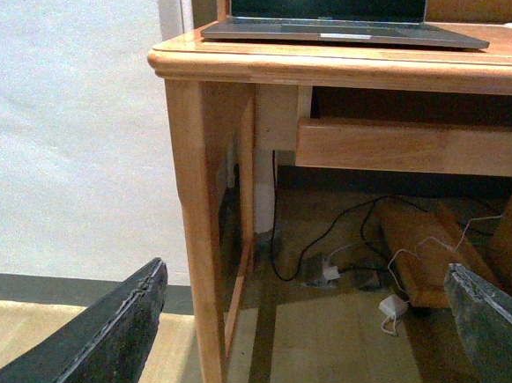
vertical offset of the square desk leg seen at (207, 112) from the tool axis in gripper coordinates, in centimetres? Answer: 3.6 centimeters down
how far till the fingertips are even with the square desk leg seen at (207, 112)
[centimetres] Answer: 29.3 centimeters
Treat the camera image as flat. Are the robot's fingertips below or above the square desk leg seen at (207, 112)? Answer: below
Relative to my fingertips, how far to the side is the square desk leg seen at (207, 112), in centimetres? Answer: 7.9 centimeters to the left
